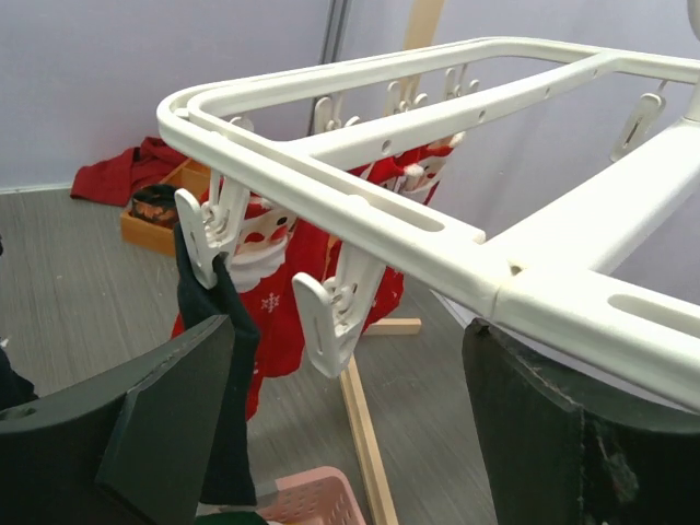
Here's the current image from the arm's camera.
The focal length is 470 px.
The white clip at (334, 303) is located 0.3 inches from the end effector's fingertips.
